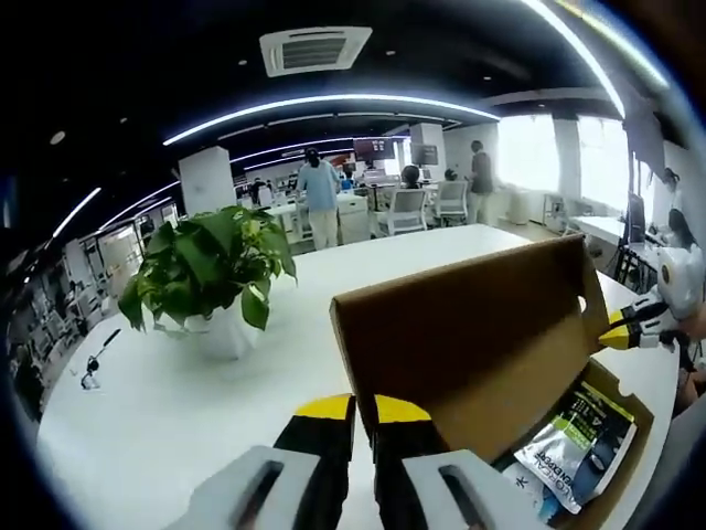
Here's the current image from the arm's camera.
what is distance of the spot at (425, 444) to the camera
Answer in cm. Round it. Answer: It's about 6 centimetres away.
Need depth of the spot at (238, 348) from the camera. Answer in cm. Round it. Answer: Depth: 41 centimetres.
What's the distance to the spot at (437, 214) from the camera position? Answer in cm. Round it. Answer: 307 centimetres from the camera.
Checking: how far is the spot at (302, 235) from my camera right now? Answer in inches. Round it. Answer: Approximately 114 inches.
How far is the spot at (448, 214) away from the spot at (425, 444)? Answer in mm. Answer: About 3374 millimetres, straight-line.
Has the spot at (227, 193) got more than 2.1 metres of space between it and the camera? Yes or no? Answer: yes
